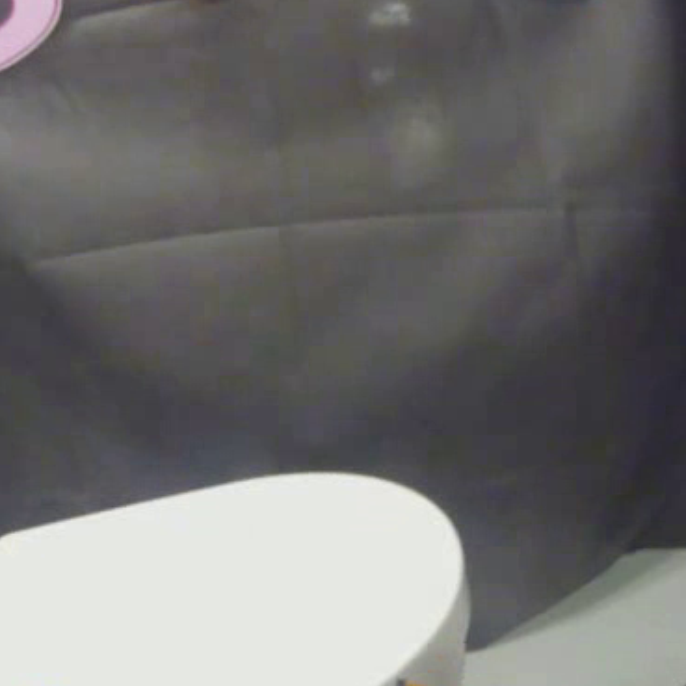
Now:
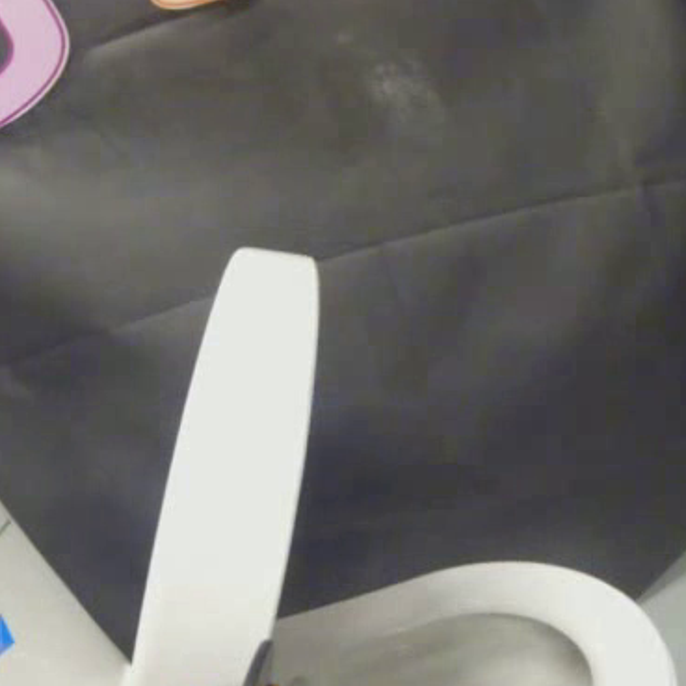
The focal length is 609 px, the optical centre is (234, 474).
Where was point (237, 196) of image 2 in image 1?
[167, 164]
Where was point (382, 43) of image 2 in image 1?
[339, 46]
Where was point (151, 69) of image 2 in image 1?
[124, 43]
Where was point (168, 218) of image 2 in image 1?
[101, 175]
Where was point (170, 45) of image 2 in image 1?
[146, 24]
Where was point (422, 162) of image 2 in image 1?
[345, 157]
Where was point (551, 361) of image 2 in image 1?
[431, 361]
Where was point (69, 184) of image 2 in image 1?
[27, 134]
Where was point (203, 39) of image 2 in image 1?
[176, 23]
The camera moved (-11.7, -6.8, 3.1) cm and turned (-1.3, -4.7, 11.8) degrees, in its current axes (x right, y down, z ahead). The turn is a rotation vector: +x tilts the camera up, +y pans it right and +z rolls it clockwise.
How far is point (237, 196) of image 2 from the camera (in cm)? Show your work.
In image 1: (167, 164)
Lens distortion: too large to triangulate
Depth ≈ 59.5 cm
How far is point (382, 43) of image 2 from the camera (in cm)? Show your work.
In image 1: (339, 46)
Lens distortion: too large to triangulate
Depth ≈ 50.0 cm
